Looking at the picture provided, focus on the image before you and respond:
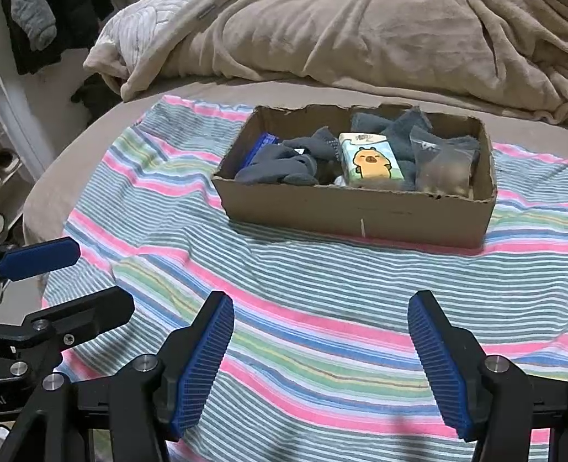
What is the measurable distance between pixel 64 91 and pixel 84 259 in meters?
1.644

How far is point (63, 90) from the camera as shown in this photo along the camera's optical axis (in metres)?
1.449

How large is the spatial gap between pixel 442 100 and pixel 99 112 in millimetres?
1782

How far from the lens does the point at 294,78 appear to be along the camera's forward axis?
2.025 feet

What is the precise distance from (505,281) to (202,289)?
26.9cm

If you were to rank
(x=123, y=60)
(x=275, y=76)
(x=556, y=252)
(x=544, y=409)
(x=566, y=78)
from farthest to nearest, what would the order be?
1. (x=123, y=60)
2. (x=275, y=76)
3. (x=566, y=78)
4. (x=556, y=252)
5. (x=544, y=409)

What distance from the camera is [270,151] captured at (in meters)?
0.302

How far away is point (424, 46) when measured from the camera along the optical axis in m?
0.441

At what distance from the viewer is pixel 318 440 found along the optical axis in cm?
19.9

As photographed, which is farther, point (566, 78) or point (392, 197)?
point (566, 78)

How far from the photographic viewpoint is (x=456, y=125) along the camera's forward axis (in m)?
0.306

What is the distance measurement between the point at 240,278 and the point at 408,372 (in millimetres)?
171

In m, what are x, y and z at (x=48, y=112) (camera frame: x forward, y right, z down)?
(1.411, -1.275, -0.587)

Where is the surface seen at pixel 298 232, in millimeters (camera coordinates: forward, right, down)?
(330, 14, 2)

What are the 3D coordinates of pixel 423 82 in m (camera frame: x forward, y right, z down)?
(0.483, 0.223, -0.241)

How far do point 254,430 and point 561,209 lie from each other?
13.88 inches

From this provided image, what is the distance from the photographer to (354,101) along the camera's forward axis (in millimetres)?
526

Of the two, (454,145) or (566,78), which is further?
(566,78)

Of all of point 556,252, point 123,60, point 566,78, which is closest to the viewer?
point 556,252

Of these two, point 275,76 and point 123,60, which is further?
point 123,60

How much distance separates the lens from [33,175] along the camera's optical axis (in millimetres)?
1308

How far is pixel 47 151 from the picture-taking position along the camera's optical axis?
1.477 m

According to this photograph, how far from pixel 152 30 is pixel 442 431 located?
0.821 metres
